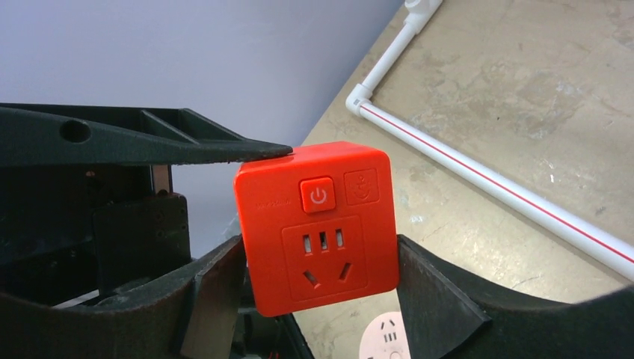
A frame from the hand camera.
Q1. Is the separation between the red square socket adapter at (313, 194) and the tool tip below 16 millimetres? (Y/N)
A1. N

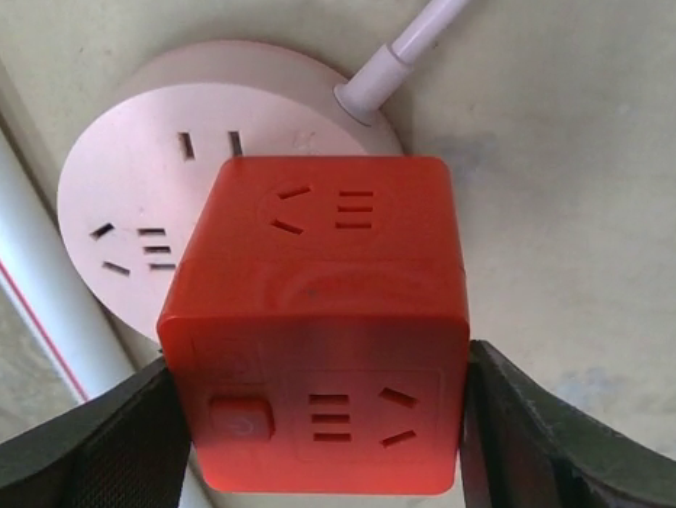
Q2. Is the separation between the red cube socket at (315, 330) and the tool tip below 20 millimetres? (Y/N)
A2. N

